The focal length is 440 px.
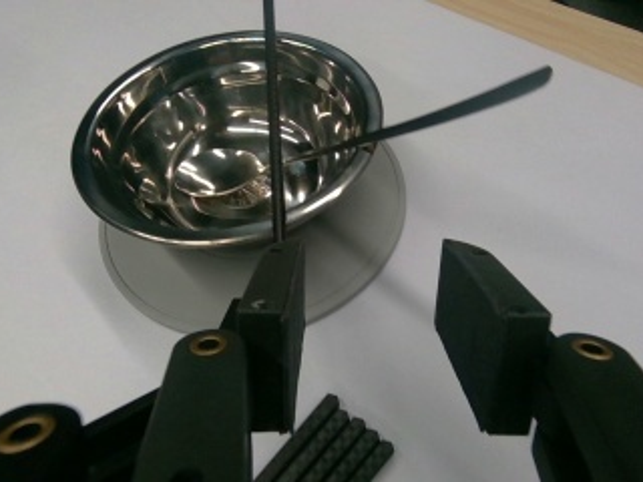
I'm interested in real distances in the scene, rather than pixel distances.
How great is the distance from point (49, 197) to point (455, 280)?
0.24 m

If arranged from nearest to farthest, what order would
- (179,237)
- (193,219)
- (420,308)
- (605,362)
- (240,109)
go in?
(605,362)
(179,237)
(420,308)
(193,219)
(240,109)

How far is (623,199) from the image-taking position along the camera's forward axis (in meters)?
0.22

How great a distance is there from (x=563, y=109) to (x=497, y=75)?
4.8 centimetres

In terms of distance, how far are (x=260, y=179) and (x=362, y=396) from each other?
0.389 ft

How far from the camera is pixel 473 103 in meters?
0.15

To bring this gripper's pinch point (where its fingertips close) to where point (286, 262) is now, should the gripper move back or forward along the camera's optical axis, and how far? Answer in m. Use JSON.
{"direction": "back", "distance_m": 0.026}

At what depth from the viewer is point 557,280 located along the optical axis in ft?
0.65

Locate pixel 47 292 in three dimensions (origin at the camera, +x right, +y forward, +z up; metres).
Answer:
(-0.133, 0.213, -0.025)

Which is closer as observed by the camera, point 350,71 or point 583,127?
point 350,71

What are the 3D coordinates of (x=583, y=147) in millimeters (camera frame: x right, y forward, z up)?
(148, 242, 53)

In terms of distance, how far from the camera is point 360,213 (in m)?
0.22

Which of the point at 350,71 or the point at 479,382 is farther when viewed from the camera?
the point at 350,71

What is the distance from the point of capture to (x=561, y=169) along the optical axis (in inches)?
9.22

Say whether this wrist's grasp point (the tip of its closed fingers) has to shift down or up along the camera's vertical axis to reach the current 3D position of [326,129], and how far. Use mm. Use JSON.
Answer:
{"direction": "up", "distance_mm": 64}

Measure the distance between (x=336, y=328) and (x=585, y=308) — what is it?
0.11 metres

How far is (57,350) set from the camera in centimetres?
19.5

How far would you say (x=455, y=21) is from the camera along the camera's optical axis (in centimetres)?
31.9

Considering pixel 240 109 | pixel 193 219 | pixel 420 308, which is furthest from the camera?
pixel 240 109

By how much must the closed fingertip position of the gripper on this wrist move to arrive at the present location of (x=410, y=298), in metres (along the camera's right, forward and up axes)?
(0.030, 0.086, -0.019)

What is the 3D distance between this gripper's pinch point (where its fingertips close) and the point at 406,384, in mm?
86

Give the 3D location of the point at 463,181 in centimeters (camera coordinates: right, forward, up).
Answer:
(7.6, 23.4, 3.2)

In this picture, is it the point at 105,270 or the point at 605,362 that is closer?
the point at 605,362

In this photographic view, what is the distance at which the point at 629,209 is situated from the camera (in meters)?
0.22

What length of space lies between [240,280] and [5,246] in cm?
13.1

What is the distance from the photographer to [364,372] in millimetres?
180
